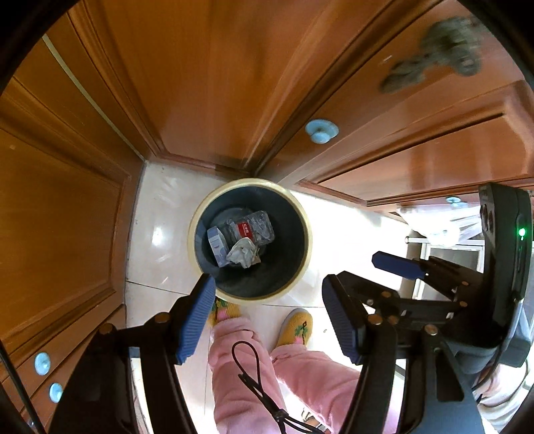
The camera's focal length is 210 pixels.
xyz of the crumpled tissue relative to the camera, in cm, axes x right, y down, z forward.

(-6.3, 8.3, 55.5)

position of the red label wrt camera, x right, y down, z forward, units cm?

(-5.9, 1.0, 56.8)

